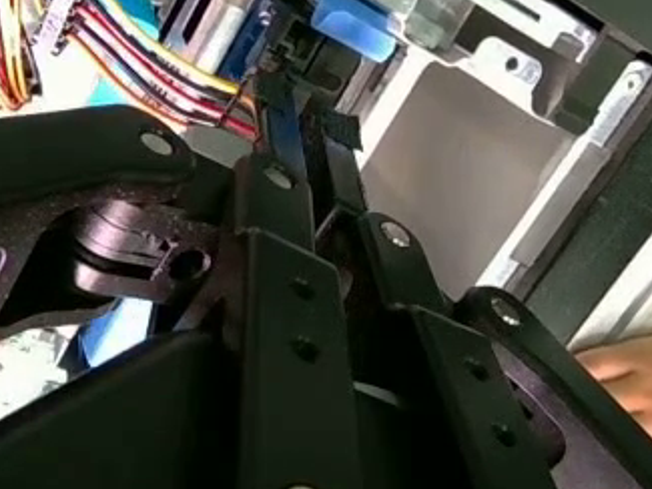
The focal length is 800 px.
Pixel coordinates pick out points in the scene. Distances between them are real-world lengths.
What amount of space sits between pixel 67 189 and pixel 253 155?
0.04m

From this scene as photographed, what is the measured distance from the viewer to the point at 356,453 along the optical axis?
0.07 m

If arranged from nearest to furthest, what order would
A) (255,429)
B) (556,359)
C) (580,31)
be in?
(255,429) → (556,359) → (580,31)

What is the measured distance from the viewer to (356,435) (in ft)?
0.25

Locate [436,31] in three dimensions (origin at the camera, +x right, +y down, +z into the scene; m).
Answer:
(0.024, -0.047, 0.173)

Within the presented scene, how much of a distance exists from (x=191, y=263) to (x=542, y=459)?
0.173 feet

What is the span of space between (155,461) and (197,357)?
0.02 meters

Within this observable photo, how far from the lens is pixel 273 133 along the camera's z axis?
141 mm

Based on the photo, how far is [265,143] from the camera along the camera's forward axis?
138mm

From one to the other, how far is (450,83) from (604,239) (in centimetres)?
10.4

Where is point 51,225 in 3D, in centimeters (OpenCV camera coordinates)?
(-3.6, -0.2, 10.0)

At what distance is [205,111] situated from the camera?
0.16 metres

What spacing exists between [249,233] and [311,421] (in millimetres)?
32

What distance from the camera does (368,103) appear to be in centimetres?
17.8

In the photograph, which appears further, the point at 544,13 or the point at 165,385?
the point at 544,13

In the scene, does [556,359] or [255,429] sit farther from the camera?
[556,359]

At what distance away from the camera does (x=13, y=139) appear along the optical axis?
0.09 m

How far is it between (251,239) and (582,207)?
106 millimetres

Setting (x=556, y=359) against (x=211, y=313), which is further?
(x=556, y=359)

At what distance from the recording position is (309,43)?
0.548 ft

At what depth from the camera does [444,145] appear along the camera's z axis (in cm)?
26.3

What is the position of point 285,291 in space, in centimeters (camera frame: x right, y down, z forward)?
(-0.5, 0.5, 9.2)

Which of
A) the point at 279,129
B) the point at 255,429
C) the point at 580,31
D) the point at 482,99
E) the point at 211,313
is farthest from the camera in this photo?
the point at 482,99
